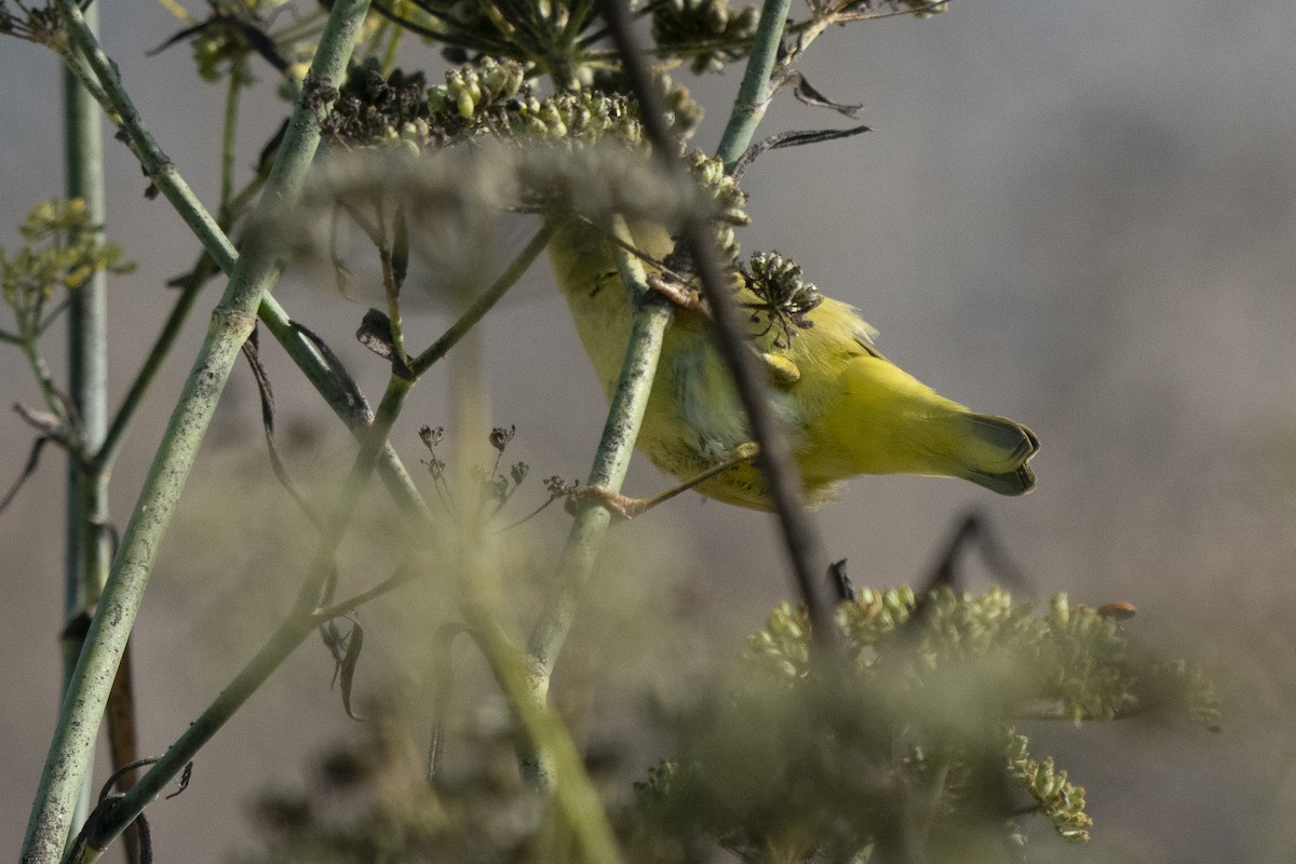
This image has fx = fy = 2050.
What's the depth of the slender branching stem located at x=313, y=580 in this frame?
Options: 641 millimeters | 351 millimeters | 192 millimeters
351 millimeters
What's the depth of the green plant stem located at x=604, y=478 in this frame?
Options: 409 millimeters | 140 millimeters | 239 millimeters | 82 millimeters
409 millimeters
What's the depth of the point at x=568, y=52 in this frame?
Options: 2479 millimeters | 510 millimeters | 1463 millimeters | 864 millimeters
510 millimeters
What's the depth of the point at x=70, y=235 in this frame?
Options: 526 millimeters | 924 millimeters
526 millimeters
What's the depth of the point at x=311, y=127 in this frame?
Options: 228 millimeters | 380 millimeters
380 millimeters
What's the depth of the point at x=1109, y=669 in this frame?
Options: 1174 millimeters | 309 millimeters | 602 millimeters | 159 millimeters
309 millimeters
